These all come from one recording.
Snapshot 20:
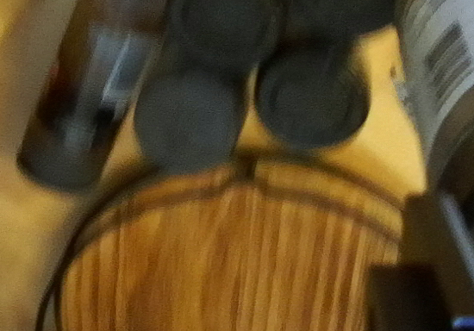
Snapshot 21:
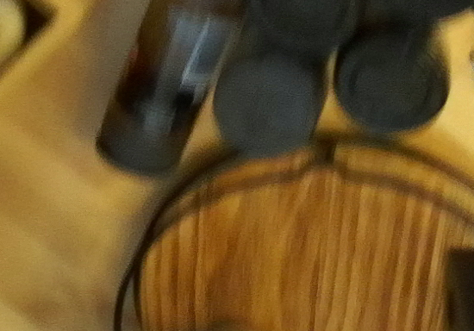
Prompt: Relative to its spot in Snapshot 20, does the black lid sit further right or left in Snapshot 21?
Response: Right.

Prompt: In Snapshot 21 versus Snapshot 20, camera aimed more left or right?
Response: Left.

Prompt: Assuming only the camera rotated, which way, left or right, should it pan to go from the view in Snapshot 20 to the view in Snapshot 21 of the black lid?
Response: Left.

